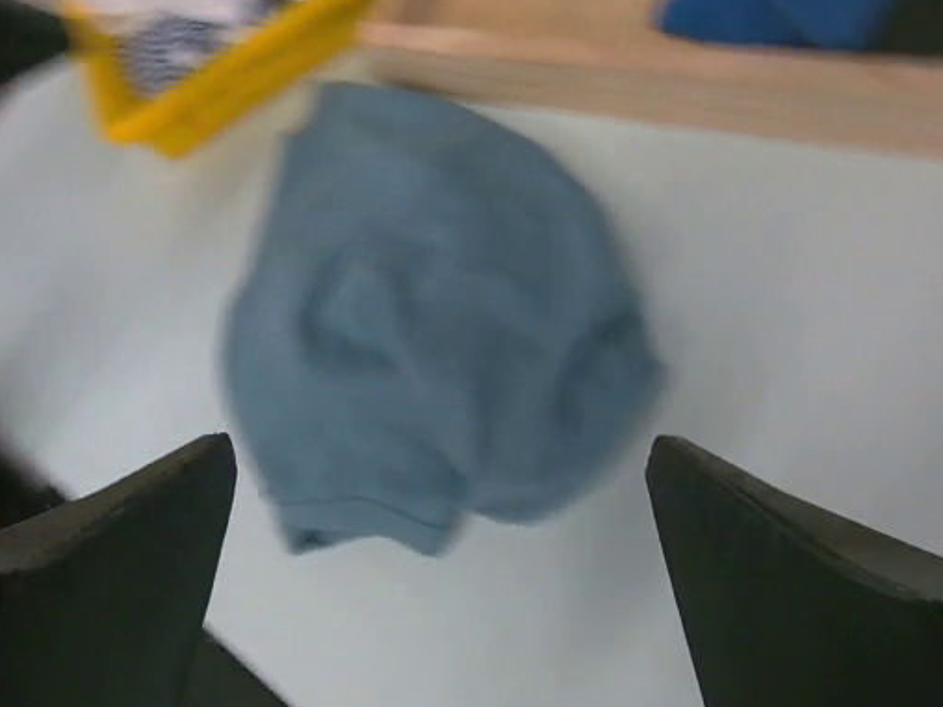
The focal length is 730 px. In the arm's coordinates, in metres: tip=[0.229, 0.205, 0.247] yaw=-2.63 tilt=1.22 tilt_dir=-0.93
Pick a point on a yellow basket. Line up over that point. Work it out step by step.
Yellow basket: pixel (173, 119)
Where the gripper would land: (614, 536)
Gap right in the image ≈ -0.270 m
Gap up in the image ≈ 0.286 m
Image right, in the arm's axes = (cos(yaw), sin(yaw)) = (cos(-2.63), sin(-2.63)) = (-0.872, -0.490)
Image up, in the arm's axes = (-sin(yaw), cos(yaw)) = (0.490, -0.872)
Move = gap right × image right + gap up × image up = -0.270 × (-0.872, -0.490) + 0.286 × (0.490, -0.872) = (0.376, -0.117) m
Goal = tip + move = (0.229, 0.205) + (0.376, -0.117) = (0.605, 0.088) m
Length of the move = √(0.376² + (-0.117)²) = 0.394 m
Lined up already (within 0.02 m)? 0.394 ≥ 0.02, so no
